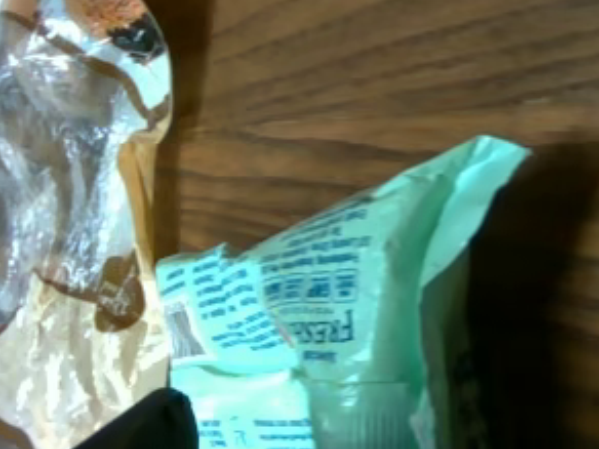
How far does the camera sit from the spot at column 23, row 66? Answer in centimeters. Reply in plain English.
Along the camera's viewing axis, the spot at column 23, row 66 is 20.1 centimeters out.
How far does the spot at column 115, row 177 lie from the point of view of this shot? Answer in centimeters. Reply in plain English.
The distance from the camera to the spot at column 115, row 177 is 19.7 centimeters.
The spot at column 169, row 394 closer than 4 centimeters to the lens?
no
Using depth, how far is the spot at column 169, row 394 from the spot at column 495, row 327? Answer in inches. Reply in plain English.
Measured in 3D, the distance from the spot at column 169, row 394 to the spot at column 495, row 327 is 2.1 inches.
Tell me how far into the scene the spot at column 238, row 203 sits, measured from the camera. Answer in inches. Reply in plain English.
The estimated depth of the spot at column 238, row 203 from the camera is 6.9 inches.
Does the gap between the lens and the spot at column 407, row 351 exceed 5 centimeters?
yes
